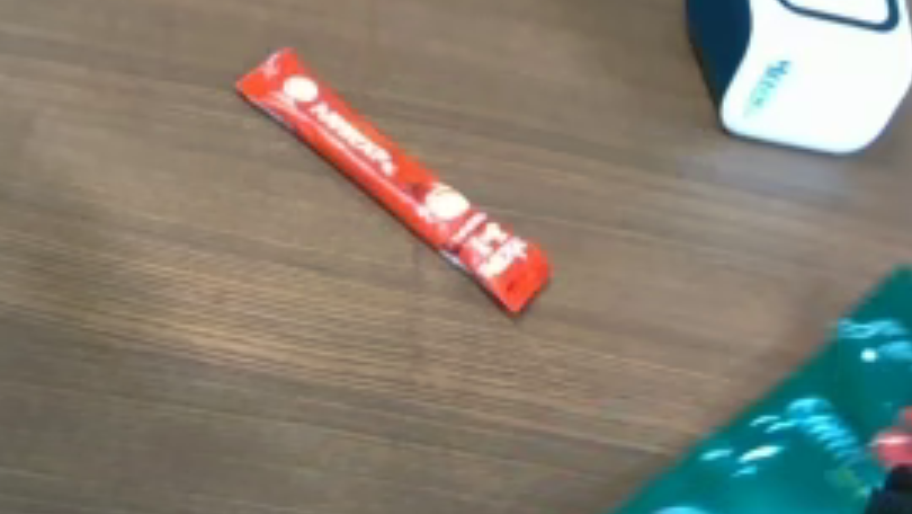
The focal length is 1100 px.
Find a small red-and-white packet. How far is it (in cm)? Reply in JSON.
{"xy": [285, 89], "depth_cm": 47.8}
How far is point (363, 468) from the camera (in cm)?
36.7
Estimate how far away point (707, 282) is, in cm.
46.9
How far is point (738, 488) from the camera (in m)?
0.37
